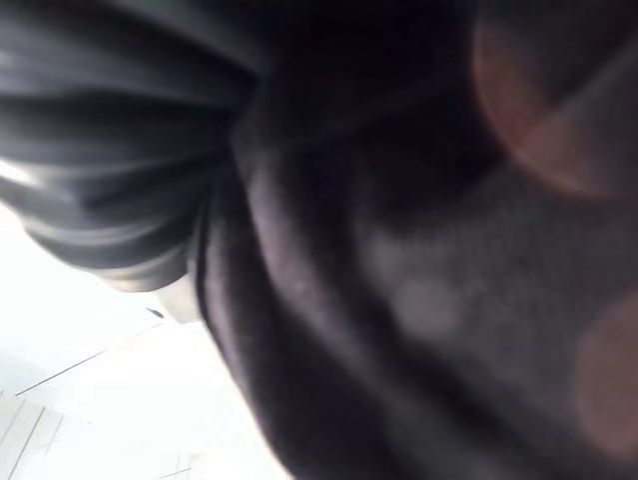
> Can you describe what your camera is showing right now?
A blurry close-up of dark, folded fabric-like material fills most of the view, with a bright, washed-out background at the lower left.
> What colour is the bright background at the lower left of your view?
White
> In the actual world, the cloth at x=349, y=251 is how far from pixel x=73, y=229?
2.5 in
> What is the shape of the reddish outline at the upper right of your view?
Curved, like an arc
